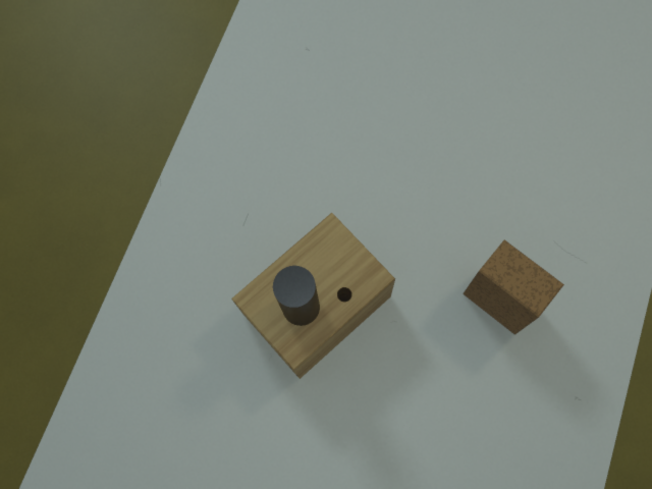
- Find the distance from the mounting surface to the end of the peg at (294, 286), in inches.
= 1.8
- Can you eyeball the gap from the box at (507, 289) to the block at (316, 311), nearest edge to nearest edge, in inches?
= 1.5
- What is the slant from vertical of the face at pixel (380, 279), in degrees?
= 90
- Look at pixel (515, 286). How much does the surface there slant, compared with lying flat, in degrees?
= 0
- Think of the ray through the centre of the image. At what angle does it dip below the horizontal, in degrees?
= 73
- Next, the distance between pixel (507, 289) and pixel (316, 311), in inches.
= 3.6
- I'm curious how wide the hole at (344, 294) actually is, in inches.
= 0.3
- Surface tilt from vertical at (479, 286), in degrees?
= 0
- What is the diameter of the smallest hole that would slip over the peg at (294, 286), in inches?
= 0.7
